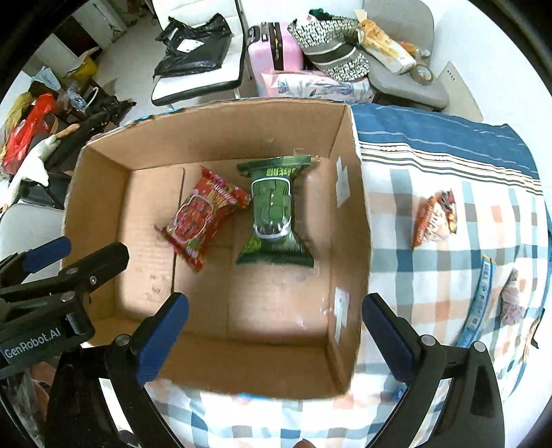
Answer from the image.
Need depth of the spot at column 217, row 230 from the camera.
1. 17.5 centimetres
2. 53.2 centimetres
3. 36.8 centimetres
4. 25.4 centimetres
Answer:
4
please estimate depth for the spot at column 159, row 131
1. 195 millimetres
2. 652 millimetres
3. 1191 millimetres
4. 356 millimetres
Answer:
1
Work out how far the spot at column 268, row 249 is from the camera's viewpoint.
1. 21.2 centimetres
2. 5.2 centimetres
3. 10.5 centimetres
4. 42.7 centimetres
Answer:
1
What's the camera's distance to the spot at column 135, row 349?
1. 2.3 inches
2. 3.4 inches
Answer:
1
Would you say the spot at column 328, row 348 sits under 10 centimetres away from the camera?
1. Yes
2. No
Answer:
2
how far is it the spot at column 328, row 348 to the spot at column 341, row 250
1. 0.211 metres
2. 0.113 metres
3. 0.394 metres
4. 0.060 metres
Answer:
2
